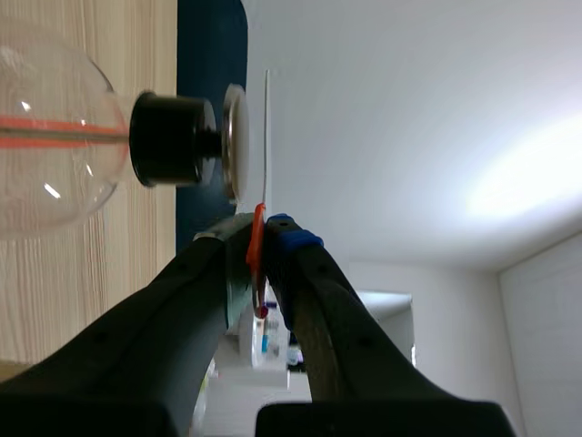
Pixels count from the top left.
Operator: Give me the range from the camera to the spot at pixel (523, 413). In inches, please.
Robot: 78.8 inches
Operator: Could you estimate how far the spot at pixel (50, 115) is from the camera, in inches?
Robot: 5.1 inches
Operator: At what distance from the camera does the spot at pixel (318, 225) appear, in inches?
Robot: 76.0 inches
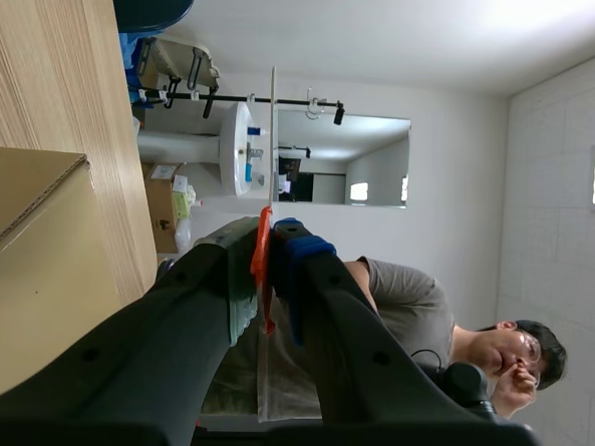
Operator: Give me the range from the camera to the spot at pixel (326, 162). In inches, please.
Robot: 95.8 inches
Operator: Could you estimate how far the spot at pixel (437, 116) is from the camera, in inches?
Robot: 88.8 inches
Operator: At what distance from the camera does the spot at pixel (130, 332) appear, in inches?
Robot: 2.7 inches
